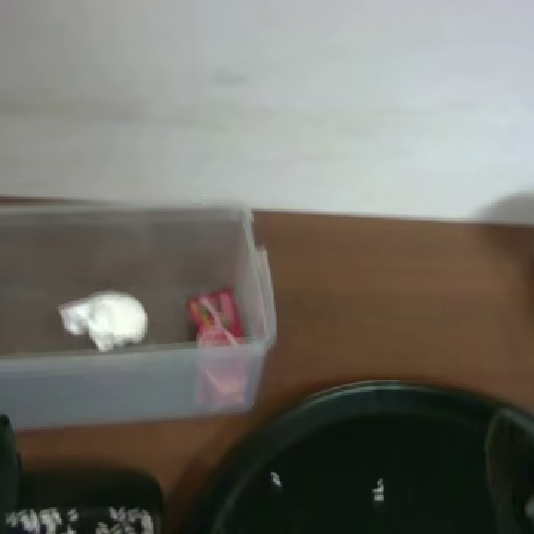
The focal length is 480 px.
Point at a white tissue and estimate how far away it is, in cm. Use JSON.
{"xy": [107, 316], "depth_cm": 42.7}
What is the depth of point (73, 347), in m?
0.443
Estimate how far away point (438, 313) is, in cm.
51.1
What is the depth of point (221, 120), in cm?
57.1
